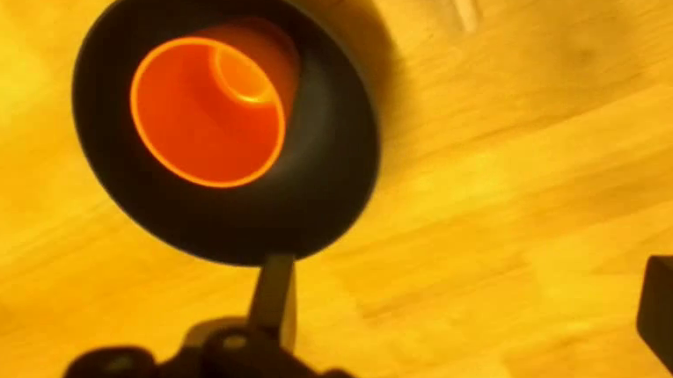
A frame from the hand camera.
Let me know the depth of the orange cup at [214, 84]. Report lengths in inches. Depth: 15.1 in.
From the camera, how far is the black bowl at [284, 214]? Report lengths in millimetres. 416 mm from the camera.
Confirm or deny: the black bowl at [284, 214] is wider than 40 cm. No
